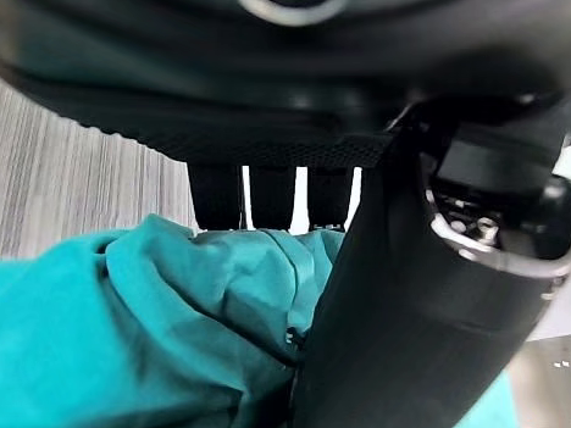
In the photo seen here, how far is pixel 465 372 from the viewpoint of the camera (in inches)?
2.61

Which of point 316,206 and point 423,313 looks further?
point 316,206

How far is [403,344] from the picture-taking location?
2.59 inches

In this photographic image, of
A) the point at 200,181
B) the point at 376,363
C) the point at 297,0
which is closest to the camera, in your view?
the point at 297,0

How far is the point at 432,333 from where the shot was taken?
0.206 feet

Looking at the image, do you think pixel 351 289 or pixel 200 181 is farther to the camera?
pixel 200 181

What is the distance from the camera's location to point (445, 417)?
75 mm

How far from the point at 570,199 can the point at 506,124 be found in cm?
1.7

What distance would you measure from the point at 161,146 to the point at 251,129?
1.10 inches

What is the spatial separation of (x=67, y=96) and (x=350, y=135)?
4.8 centimetres

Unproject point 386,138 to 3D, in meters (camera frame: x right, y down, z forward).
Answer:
(0.020, -0.015, 0.075)

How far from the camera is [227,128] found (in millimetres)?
70

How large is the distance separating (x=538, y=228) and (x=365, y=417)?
52 millimetres

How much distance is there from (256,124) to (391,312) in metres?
0.041

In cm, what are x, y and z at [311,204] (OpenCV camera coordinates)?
(1.0, -0.4, 13.7)

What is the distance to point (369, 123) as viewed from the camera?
0.213 ft

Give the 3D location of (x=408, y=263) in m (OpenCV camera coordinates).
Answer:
(0.021, 0.008, 0.061)

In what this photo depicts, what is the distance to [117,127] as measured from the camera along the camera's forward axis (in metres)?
0.071

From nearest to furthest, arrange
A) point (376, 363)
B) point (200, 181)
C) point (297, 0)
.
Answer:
point (297, 0) < point (376, 363) < point (200, 181)

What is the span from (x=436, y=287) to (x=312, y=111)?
0.036m

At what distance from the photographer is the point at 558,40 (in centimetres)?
5.1

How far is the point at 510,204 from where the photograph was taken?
6.2cm

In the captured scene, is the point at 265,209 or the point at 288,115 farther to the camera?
the point at 265,209
